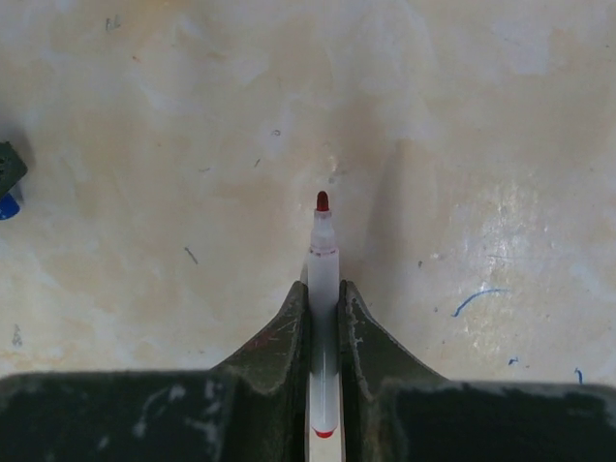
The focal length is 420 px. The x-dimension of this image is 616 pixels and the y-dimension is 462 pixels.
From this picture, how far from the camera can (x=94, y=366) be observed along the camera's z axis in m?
0.18

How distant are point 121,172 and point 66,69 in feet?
0.13

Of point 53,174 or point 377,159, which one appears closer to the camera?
point 377,159

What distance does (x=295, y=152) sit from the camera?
5.61 inches

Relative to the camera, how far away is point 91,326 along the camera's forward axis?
0.580 feet

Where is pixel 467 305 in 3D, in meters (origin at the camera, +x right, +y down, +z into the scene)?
(0.056, 0.026, 0.143)

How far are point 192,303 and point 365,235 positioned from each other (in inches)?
2.85

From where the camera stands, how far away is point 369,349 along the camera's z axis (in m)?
0.09

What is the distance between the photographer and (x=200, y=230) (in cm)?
15.6

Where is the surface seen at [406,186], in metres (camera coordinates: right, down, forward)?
(0.033, -0.015, 0.138)

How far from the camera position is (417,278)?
144 mm

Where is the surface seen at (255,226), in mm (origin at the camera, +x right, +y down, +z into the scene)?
(-19, -2, 152)

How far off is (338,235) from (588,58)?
0.09 meters

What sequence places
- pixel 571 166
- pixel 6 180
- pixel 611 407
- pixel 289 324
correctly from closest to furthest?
1. pixel 611 407
2. pixel 289 324
3. pixel 571 166
4. pixel 6 180

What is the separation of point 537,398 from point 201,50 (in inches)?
5.58

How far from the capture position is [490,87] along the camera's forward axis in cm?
12.5

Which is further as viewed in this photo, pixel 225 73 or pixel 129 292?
pixel 129 292

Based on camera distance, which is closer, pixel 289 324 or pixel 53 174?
pixel 289 324

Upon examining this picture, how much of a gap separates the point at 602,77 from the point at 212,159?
12.7 centimetres

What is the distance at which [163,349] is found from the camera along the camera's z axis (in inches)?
6.79

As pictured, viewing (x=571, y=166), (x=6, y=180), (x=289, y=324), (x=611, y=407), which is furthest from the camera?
(x=6, y=180)

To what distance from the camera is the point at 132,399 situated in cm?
3.3

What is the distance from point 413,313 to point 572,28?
0.10 m
